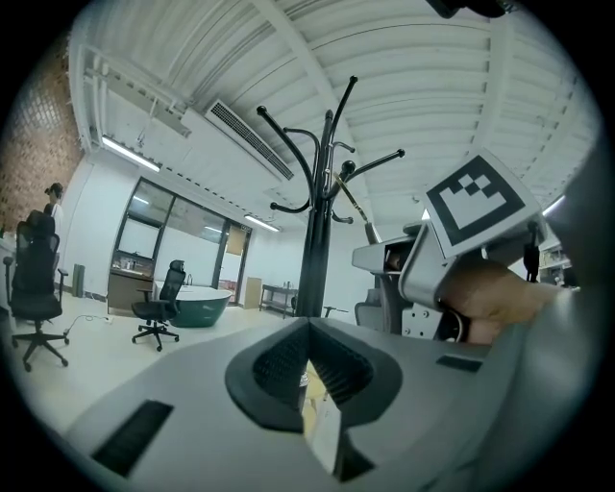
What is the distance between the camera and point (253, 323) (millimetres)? 4237 mm
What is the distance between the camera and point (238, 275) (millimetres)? 6232 mm
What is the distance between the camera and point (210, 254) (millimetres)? 5173 mm
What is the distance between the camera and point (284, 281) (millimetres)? 6289 mm
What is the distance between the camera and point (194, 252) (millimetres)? 4590 mm
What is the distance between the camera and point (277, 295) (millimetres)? 6276 mm
